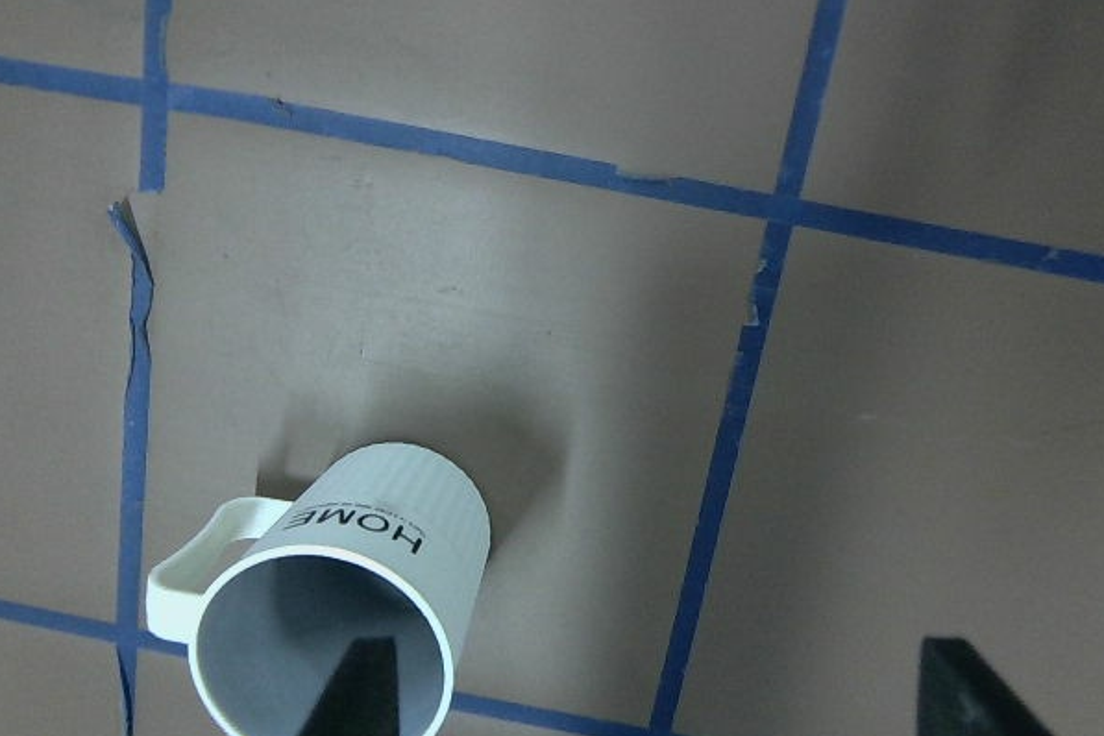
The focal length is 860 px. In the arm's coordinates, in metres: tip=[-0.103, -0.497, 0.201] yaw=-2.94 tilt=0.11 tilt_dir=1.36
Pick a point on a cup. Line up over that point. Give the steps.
Cup: pixel (378, 553)
Going straight down, the gripper lands at: (640, 393)
Error right in the image ≈ -0.083 m
Error up in the image ≈ -0.027 m
Image right, in the arm's axes = (cos(yaw), sin(yaw)) = (cos(-2.94), sin(-2.94)) = (-0.980, -0.200)
Image up, in the arm's axes = (-sin(yaw), cos(yaw)) = (0.200, -0.980)
Move = error right * image right + error up * image up = -0.083 * (-0.980, -0.200) + (-0.027) * (0.200, -0.980) = (0.076, 0.043) m
New position = tip + move = (-0.103, -0.497) + (0.076, 0.043) = (-0.027, -0.454) m
Distance to move = sqrt(0.076^2 + 0.043^2) = 0.087 m
Already lined up (within 0.02 m)? 0.087 >= 0.02, so no
